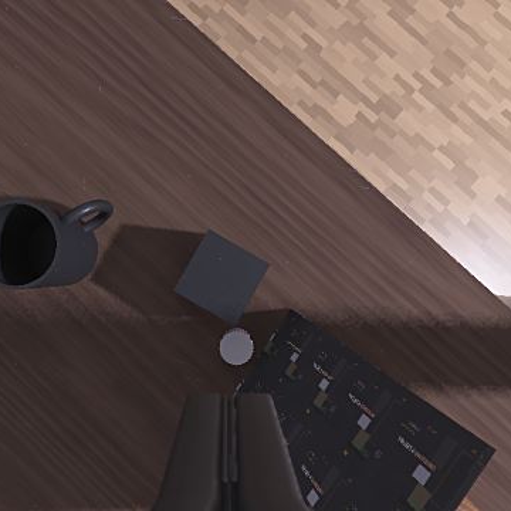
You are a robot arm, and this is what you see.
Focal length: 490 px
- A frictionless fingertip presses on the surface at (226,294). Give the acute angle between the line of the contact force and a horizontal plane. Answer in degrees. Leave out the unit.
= 90
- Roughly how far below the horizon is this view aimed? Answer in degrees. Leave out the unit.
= 87
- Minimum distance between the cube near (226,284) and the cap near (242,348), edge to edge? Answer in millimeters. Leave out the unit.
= 8
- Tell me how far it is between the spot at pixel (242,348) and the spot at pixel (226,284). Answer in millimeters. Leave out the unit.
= 69
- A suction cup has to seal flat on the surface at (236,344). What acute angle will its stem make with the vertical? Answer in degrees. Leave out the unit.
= 0
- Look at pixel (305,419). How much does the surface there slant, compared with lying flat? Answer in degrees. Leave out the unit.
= 71
